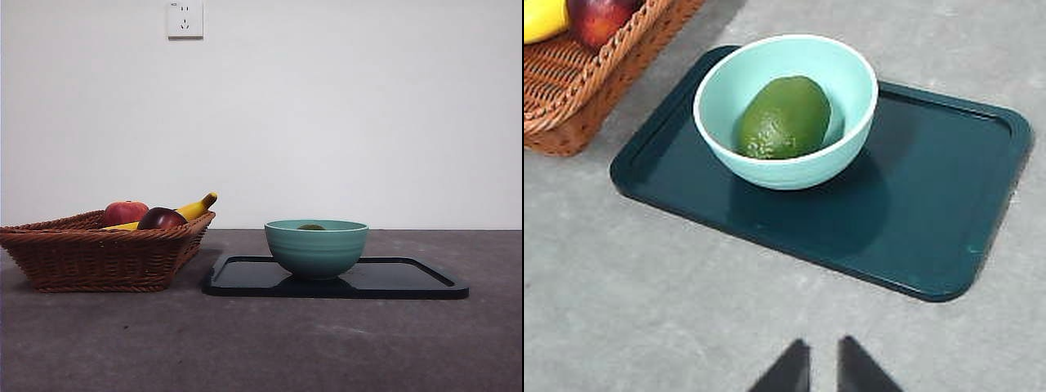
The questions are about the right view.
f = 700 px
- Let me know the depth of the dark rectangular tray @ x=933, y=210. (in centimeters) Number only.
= 45.0
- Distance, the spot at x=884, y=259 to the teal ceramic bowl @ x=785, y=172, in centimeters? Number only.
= 8.1
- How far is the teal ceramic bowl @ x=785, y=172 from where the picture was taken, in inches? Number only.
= 16.9
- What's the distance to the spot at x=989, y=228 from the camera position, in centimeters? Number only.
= 43.1
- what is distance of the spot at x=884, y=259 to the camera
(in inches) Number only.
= 17.0
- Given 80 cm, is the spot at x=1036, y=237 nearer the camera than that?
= yes
